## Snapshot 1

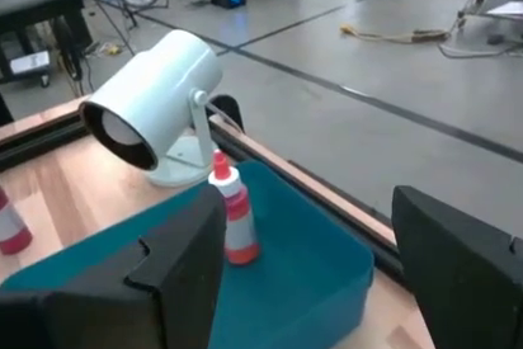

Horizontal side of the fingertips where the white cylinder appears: left
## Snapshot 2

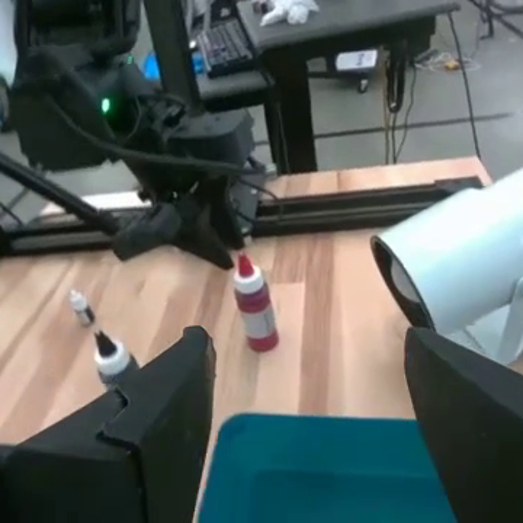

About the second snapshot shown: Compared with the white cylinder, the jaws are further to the left in the image.
